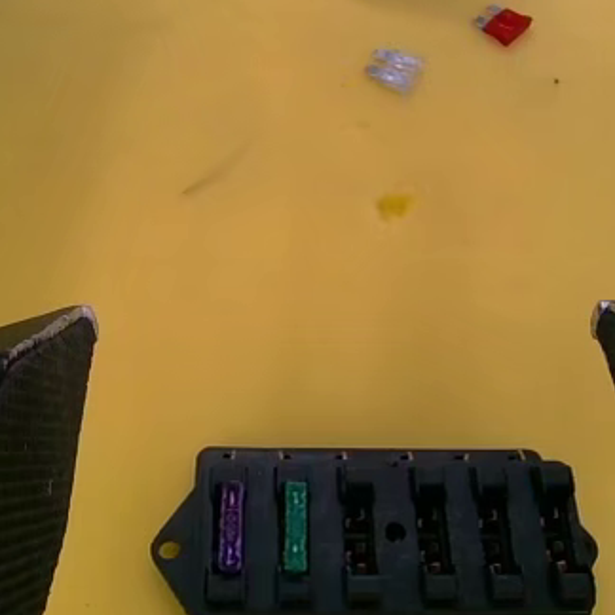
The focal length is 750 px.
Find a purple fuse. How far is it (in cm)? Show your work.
Pixel: (228, 492)
Opposite edges: (229, 572), (231, 483)
Size in the image = √((231 − 229)² + (572 − 483)²) = 89 px
True size ≈ 2.0 cm
Distance from the camera = focal length × true size ÷ size in the image = 750 × 2.0 ÷ 89 = 16.9 cm
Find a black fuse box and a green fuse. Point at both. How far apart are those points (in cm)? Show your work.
Black fuse box: at (300, 555), depth ≈ 16.6 cm
Green fuse: at (295, 488), depth ≈ 17.5 cm
Gap in the image plane ≈ 1.2 cm
Depth gap = 17.5 − 16.6 = 0.9 cm
Straight-line distance = √(gap in the image plane² + depth gap²) = √(1.2² + 0.9²) = 1.5 cm
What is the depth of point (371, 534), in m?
0.174
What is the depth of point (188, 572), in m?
0.182
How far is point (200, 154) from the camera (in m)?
0.258
